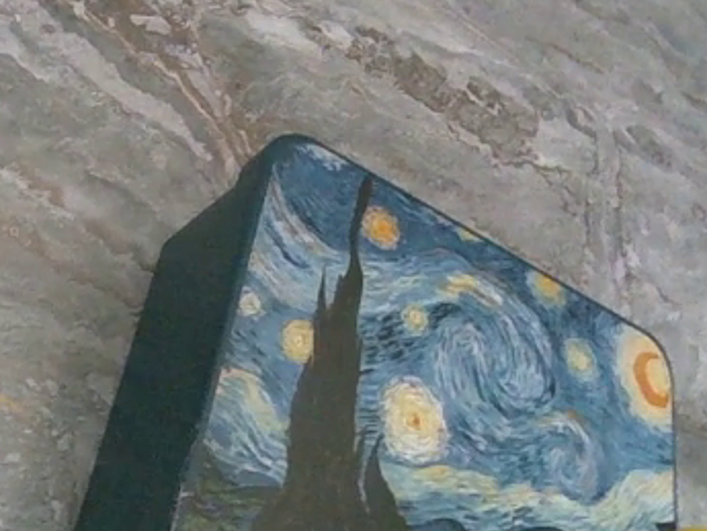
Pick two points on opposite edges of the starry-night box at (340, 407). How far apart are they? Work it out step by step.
True size ≈ 18.1 cm
Edges: (132, 348), (672, 502)
Size in the image = √((672 − 132)² + (502 − 348)²) = 562 px
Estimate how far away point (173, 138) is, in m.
0.297
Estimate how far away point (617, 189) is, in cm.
44.2
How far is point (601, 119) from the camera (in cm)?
45.6
